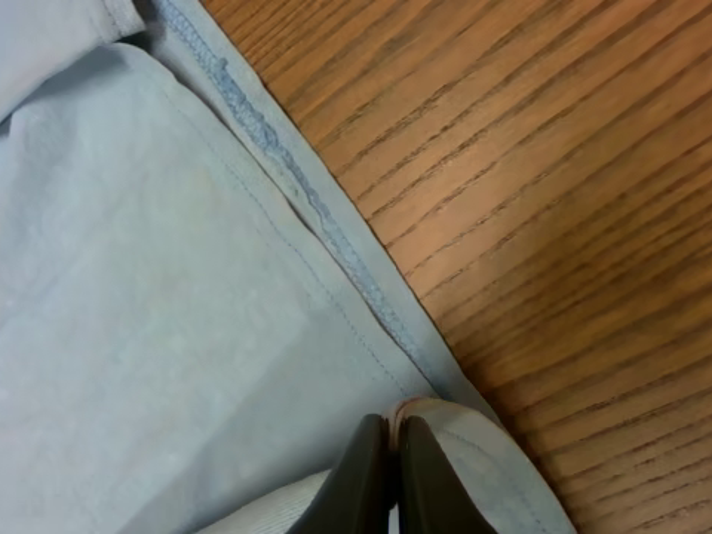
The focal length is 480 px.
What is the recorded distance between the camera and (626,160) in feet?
0.454

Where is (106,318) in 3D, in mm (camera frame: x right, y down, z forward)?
(-101, 21, 202)

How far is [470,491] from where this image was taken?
0.150 metres

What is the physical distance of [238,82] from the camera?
176 mm

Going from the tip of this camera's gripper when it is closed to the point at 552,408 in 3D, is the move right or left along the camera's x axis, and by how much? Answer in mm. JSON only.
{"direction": "right", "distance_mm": 57}

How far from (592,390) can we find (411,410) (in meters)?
0.058

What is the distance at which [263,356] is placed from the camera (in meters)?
0.181

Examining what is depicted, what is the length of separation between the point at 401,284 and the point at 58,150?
0.489ft

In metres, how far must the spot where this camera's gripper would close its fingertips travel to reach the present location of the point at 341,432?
0.085

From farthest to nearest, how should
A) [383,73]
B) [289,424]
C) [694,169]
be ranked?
[289,424]
[383,73]
[694,169]

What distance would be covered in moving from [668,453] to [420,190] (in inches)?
4.47

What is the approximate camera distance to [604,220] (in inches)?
5.58

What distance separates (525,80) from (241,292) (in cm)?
12.2

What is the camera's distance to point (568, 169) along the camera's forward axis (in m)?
0.144

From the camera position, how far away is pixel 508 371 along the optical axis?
0.155 metres

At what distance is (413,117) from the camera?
157 millimetres

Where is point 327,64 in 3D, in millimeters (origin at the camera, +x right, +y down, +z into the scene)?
(-10, -69, 165)

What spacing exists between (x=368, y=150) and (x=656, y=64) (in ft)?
0.298

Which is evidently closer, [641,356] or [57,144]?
[641,356]

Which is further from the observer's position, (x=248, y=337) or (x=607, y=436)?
(x=248, y=337)

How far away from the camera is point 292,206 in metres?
0.174

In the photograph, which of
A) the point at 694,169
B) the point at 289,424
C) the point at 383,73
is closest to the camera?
the point at 694,169

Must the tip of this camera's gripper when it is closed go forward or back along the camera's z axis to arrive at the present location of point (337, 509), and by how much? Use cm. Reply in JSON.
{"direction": "back", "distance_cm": 3.6}

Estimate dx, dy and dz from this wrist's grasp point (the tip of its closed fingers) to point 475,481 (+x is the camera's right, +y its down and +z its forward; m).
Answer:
(0.031, 0.033, 0.054)

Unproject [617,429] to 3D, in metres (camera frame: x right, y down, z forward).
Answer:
(0.083, 0.051, 0.145)

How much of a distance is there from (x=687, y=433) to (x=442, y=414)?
7.5 centimetres

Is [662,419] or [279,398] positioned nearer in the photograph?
[662,419]
